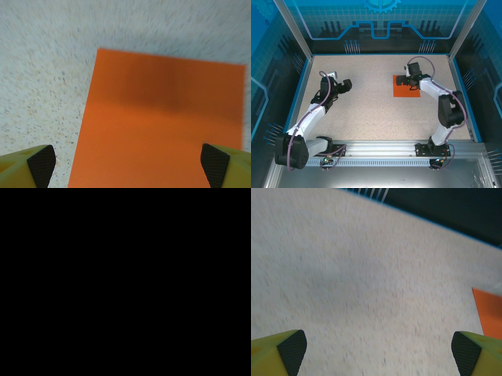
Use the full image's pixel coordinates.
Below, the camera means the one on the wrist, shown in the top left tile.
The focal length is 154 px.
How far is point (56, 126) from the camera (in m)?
0.201
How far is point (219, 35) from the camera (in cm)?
19.7
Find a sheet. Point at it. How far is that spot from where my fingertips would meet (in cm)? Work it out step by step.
Where the fingertips would meet: at (128, 152), depth ≈ 9.3 cm
Sheet: at (165, 125), depth ≈ 18.4 cm
Ahead = object depth - fingertip depth = 18.4 - 9.3 = 9.1 cm
Right of the fingertips ≈ 4.5 cm
Down from the fingertips ≈ 0.1 cm
Straight-line distance = sqrt(ahead^2 + right^2 + down^2) = sqrt(9.1^2 + 4.5^2 + 0.1^2) = 10.2 cm
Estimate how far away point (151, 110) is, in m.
0.190
